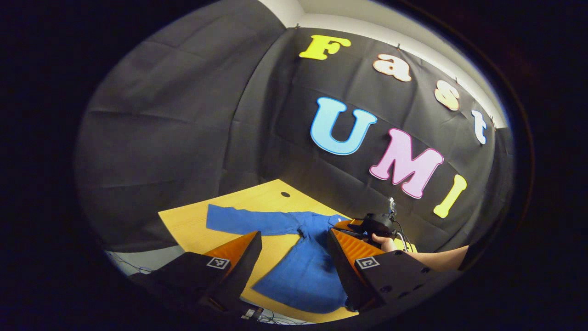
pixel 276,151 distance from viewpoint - 88.4 centimeters
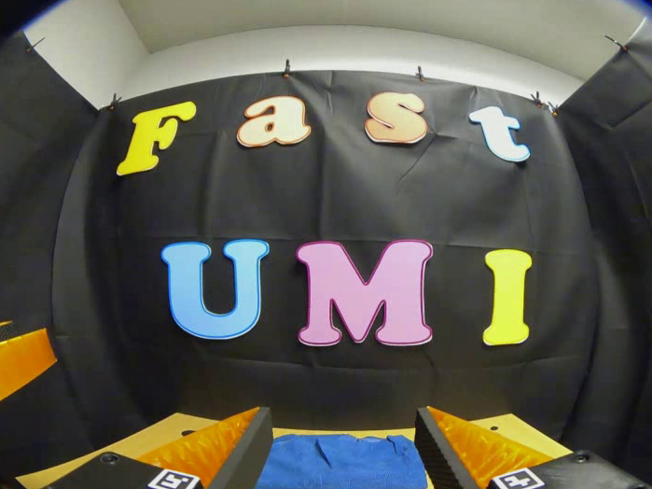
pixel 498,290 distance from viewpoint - 74.0 centimeters
